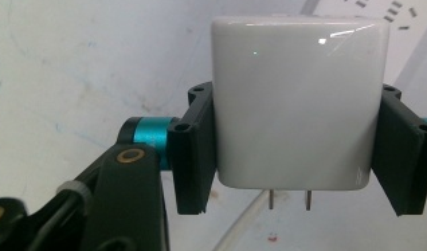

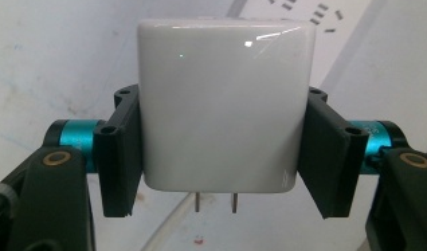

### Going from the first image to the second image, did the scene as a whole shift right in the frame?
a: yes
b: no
b

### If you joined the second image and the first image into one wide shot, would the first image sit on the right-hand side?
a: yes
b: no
b

